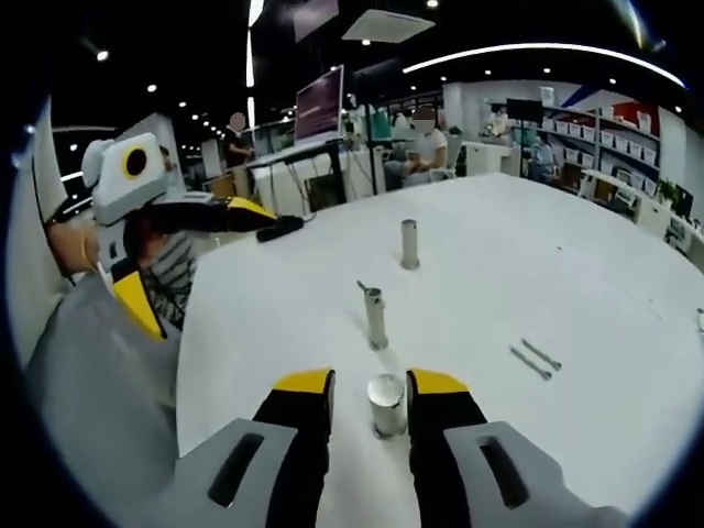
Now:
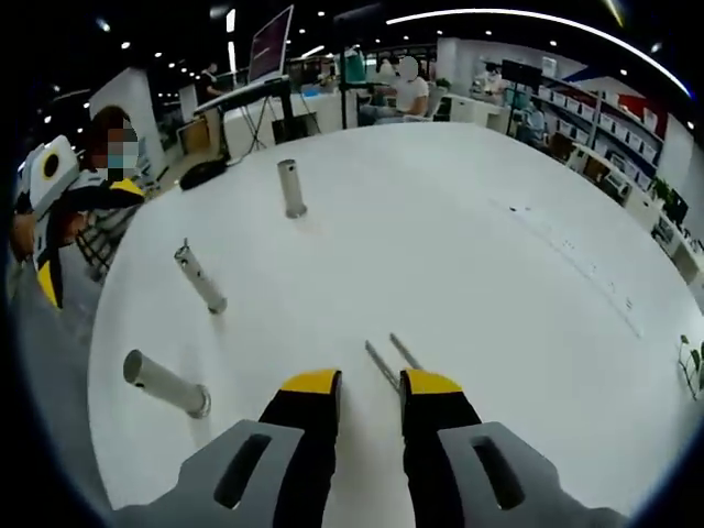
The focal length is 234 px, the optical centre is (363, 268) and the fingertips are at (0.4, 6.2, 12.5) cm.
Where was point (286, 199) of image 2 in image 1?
[404, 252]
